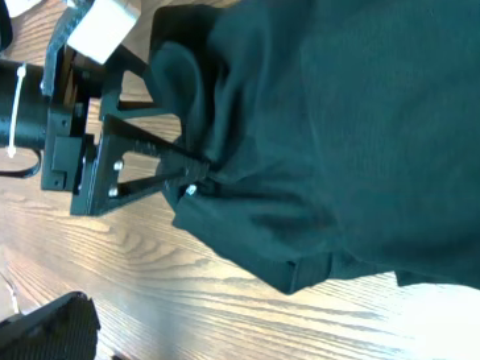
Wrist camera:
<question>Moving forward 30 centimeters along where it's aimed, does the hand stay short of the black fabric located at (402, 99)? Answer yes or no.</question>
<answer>no</answer>
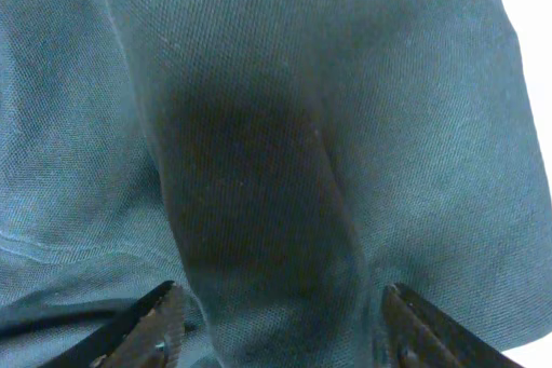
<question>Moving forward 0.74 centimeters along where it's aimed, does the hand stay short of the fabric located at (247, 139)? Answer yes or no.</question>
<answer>yes</answer>
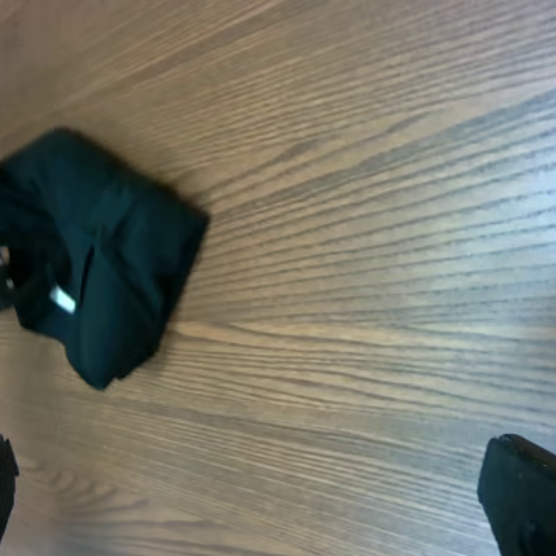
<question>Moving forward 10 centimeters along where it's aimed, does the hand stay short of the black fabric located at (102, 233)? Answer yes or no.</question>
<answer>yes</answer>
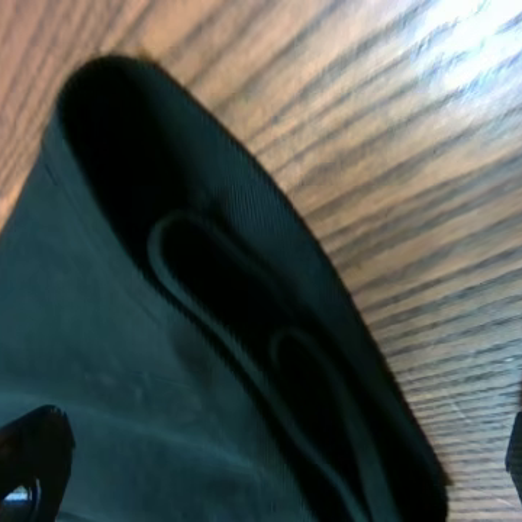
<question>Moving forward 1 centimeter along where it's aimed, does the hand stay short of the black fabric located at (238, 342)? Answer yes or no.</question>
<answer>yes</answer>
